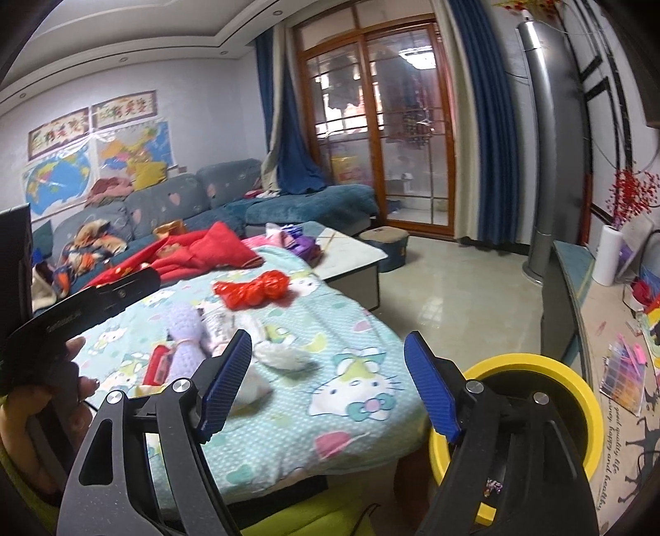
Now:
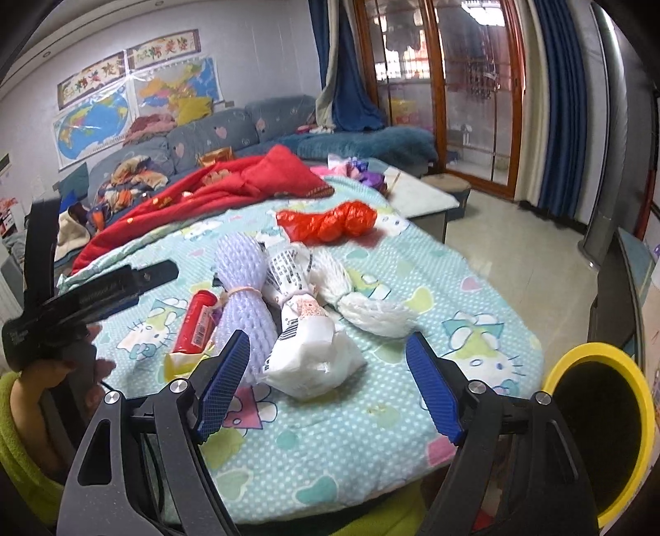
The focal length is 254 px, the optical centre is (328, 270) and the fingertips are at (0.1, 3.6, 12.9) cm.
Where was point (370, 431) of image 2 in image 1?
[272, 431]
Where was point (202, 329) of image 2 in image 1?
[161, 372]
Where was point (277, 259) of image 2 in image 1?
[210, 320]
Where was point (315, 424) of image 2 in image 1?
[237, 429]
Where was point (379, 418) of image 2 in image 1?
[278, 422]
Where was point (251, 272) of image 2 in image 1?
[190, 329]
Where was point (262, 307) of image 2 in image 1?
[199, 352]
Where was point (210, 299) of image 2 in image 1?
[166, 350]
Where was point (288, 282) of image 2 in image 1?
[216, 335]
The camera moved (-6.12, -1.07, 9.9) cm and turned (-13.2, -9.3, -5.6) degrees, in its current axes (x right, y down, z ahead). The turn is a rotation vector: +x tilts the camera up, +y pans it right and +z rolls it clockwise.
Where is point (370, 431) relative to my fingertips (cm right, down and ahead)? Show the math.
Match in image 1: (272, 431)
Lens distortion: too large to triangulate
Depth ≈ 15.2 cm
Right of the camera ≈ 3.0 cm
Down from the camera ≈ 11.4 cm
From the fingertips = (right, down, depth) − fingertips = (3.0, 11.4, 15.2) − (0.1, 3.6, 12.9) = (2.9, 7.8, 2.3) cm
Is that point where the fingertips would close? no
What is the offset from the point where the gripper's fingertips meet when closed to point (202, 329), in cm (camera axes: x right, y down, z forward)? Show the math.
Match in image 1: (161, 372)
Lens distortion: too large to triangulate
Depth ≈ 23.5 cm
Right of the camera ≈ -13.0 cm
Down from the camera ≈ 6.1 cm
From the fingertips = (right, down, depth) − fingertips = (-13.0, 6.1, 23.5) − (0.1, 3.6, 12.9) = (-13.1, 2.5, 10.6) cm
Is that point where the fingertips would close? no
